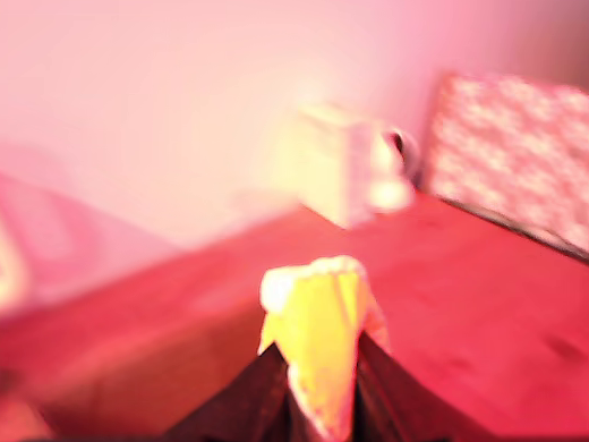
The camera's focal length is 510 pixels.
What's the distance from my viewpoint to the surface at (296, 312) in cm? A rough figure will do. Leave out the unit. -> 10
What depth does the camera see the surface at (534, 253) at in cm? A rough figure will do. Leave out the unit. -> 65
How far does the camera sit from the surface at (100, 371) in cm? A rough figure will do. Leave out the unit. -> 26
